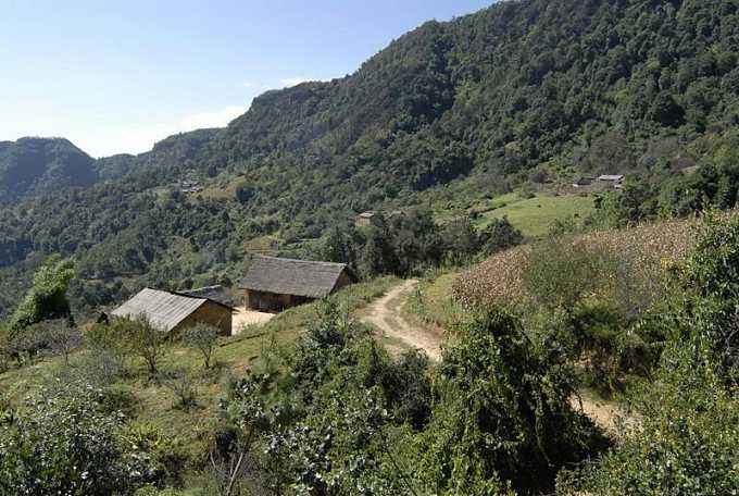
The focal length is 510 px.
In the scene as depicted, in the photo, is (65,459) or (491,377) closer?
(65,459)

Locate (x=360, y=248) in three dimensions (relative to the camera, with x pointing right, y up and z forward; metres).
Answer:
(-0.81, -0.05, 44.19)

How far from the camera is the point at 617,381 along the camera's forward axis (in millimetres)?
12414

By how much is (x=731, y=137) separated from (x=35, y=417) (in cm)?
7958

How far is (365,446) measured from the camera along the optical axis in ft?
24.8

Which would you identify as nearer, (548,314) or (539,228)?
(548,314)

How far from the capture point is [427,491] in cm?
711

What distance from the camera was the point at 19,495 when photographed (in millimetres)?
6059

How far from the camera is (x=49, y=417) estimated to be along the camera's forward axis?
686 centimetres

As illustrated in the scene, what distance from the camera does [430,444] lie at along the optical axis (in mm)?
8898

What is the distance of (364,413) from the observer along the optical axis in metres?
7.70

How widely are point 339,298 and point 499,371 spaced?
1559cm

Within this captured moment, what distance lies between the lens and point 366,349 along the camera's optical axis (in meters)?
12.8

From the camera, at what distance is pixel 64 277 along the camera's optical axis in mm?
31219

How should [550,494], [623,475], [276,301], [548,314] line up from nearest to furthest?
[623,475], [550,494], [548,314], [276,301]

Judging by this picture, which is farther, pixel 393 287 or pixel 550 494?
pixel 393 287

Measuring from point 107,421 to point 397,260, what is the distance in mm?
30113

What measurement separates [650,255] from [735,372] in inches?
363

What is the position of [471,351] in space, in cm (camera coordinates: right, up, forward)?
(190, -195, 948)

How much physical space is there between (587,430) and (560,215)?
49583 mm

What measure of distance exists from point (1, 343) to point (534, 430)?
23459 mm

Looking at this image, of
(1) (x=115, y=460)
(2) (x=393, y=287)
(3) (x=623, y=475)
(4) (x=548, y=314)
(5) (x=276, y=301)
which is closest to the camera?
(3) (x=623, y=475)

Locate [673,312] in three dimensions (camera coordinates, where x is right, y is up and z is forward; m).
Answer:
(5.72, -1.22, 9.53)
